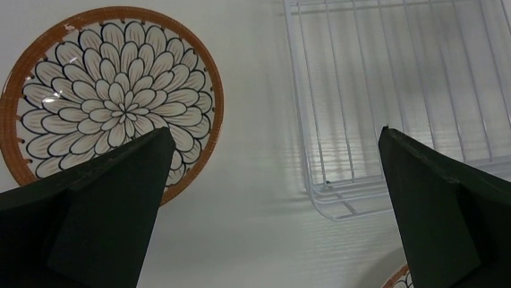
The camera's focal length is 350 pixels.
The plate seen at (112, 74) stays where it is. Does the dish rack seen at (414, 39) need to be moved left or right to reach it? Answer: Left
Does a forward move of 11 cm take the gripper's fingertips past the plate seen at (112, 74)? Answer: Nope
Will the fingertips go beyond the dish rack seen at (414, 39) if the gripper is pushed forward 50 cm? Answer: Yep
